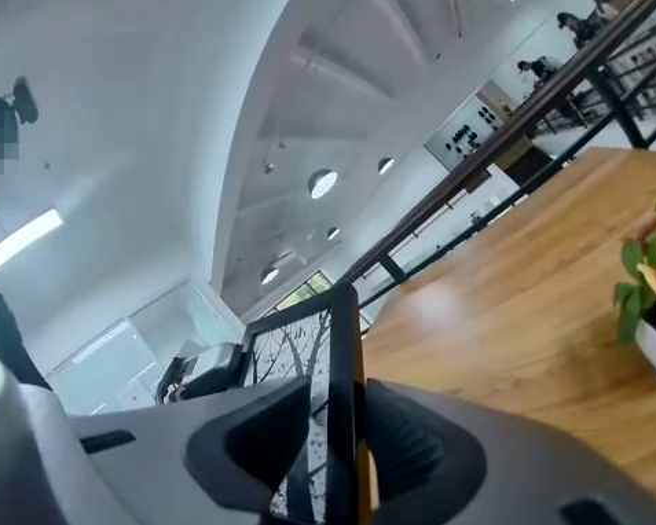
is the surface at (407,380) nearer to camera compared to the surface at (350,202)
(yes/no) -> Yes.
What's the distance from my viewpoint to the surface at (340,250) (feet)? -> About 23.7 feet.
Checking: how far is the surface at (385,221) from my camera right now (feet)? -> About 20.7 feet.
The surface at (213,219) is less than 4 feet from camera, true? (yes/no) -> No.
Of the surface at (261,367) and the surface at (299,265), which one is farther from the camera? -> The surface at (299,265).
